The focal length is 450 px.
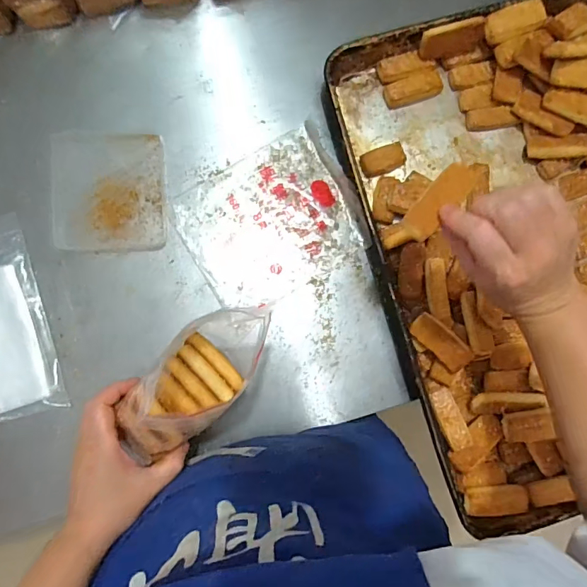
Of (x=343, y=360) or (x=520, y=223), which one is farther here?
(x=343, y=360)

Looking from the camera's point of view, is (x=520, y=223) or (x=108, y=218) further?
(x=108, y=218)

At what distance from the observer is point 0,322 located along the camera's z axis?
0.517m

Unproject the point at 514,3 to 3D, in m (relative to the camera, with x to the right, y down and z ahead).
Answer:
(0.270, -0.354, 0.546)

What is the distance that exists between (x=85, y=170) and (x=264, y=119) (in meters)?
0.226

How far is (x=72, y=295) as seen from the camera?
537mm

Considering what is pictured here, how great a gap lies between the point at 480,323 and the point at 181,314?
34.6 centimetres

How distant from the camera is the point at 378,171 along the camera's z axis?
0.554 metres

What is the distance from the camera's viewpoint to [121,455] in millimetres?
403

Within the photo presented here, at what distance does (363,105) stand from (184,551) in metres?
0.525

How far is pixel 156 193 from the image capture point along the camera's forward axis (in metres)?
0.546

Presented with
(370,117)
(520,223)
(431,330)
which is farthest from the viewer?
(370,117)

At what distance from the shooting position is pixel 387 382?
21.86 inches

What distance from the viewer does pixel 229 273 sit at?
0.549 metres

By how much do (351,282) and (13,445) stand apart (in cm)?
44.3

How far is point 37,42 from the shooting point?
22.26 inches

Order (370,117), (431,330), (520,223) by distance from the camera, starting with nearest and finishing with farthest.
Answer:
(520,223) → (431,330) → (370,117)

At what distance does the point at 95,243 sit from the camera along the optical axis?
537 millimetres

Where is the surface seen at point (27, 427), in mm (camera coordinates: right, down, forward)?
(-306, 155, 515)

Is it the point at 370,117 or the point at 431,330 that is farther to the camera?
the point at 370,117

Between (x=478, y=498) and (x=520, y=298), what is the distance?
0.299 metres

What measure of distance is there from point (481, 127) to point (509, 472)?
433 millimetres

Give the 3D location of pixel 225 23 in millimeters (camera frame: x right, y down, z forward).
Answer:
(-87, -343, 567)
